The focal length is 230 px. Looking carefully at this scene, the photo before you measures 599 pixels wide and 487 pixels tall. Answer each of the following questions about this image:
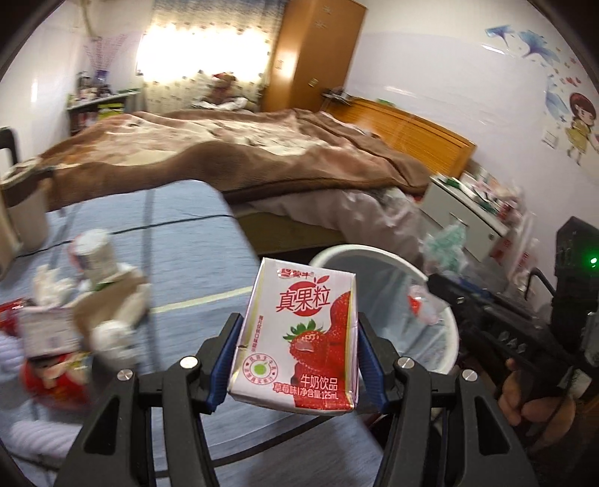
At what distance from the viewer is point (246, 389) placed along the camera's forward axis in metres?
0.076

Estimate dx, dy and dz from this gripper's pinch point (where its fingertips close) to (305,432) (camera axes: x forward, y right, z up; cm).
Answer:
(1.9, 0.8, -10.8)

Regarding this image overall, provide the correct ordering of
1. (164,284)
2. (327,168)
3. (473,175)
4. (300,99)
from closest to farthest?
(164,284), (327,168), (473,175), (300,99)

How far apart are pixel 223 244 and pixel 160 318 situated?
0.447ft

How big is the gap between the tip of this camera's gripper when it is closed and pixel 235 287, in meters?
0.137

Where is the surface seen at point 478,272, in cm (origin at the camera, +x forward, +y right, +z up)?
(53.3, 55.0, -4.5)

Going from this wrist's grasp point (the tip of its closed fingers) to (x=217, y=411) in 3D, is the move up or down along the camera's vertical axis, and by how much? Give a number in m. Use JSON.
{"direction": "down", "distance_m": 0.088}

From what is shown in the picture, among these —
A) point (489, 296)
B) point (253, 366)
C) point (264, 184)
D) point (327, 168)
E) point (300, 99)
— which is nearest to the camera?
point (253, 366)

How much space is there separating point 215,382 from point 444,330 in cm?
34.0

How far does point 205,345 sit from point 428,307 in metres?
0.175

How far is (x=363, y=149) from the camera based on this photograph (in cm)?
115.8

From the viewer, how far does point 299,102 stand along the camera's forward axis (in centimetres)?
174.6

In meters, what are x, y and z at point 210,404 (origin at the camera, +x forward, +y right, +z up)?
(0.061, -0.028, -0.048)

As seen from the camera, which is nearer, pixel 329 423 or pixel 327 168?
pixel 329 423

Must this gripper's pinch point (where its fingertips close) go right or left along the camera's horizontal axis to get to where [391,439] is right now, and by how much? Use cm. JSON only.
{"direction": "right", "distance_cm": 2.7}

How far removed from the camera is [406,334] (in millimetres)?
365

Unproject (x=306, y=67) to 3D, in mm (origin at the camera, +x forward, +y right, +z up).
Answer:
(1534, 92, 1703)

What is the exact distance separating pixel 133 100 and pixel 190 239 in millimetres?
2483

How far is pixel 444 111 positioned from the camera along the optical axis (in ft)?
3.400

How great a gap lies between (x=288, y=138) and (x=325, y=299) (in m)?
1.209

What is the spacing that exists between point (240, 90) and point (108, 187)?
2.371m

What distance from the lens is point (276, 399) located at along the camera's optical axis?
0.075 m

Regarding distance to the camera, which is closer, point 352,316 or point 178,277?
point 352,316

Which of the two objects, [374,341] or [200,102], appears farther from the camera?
[200,102]

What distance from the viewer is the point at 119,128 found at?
2.988ft

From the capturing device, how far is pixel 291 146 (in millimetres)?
978

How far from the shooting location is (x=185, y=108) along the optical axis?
192.1cm
